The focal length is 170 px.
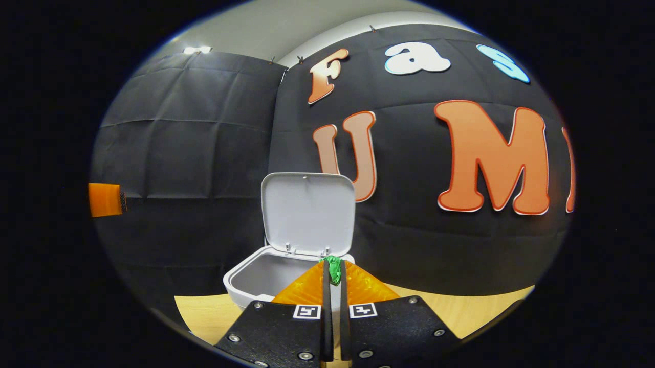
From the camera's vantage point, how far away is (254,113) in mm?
784

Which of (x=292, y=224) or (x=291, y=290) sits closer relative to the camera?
(x=291, y=290)

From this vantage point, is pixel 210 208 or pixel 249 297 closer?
pixel 249 297

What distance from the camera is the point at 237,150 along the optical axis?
2.369 ft

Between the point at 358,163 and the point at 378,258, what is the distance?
0.368 meters

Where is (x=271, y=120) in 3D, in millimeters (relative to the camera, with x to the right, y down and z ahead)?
(-353, -483, 903)

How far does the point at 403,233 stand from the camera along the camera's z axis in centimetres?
42.0

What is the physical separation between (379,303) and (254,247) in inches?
34.75

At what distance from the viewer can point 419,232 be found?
385 millimetres

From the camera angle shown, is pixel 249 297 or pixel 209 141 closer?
pixel 249 297

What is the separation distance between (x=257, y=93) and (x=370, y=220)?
100.3 cm

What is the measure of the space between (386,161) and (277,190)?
0.307 m

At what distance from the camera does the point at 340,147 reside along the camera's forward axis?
1.801ft

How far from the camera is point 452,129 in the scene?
0.289 m

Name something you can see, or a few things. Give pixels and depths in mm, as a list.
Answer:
- white plastic desktop bin (250,278): 248 mm

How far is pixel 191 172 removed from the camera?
2.071 feet

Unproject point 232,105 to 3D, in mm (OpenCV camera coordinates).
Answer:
(-528, -521, 677)

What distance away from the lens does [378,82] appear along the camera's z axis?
0.419 m
